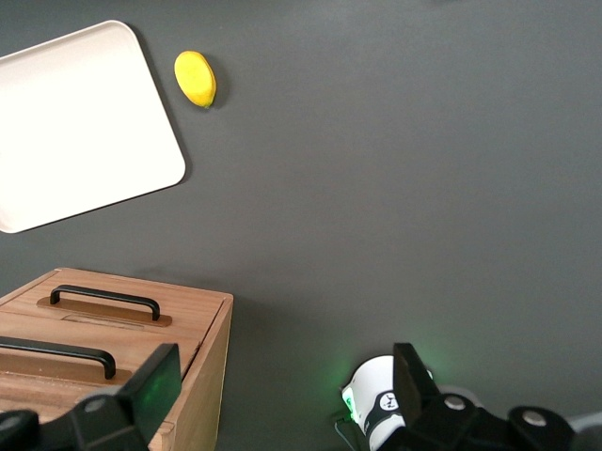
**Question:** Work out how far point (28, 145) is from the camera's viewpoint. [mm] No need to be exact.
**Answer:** 621 mm.

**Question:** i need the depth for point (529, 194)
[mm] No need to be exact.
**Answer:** 647 mm.

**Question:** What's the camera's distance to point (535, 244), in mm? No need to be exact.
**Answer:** 675 mm.

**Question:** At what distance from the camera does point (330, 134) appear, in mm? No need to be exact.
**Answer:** 618 mm.

